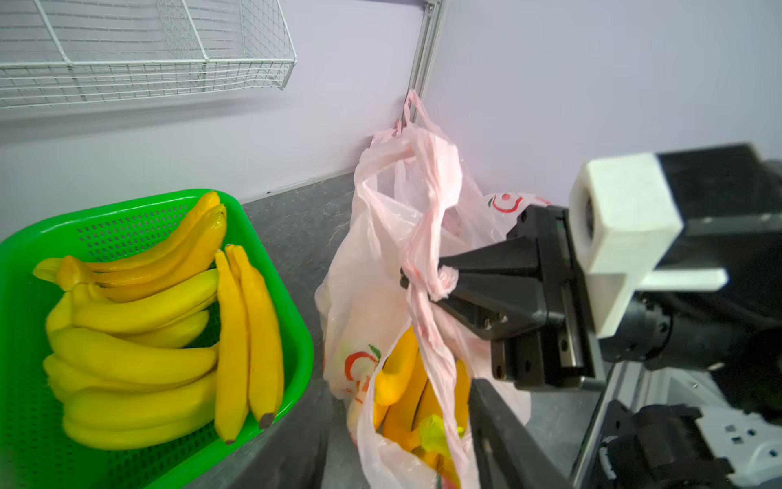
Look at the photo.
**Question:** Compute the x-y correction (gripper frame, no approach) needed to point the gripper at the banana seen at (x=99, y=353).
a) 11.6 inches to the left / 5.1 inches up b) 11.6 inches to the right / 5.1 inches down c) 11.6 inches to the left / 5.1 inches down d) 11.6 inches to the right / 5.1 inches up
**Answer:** c

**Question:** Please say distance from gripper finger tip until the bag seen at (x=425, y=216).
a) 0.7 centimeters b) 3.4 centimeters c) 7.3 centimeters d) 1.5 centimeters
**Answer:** c

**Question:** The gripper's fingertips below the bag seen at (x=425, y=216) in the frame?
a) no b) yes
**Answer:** b

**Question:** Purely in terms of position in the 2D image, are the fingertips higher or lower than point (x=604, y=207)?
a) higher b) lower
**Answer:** b

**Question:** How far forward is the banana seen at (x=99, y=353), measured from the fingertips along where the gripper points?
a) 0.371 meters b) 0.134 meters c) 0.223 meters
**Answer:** b

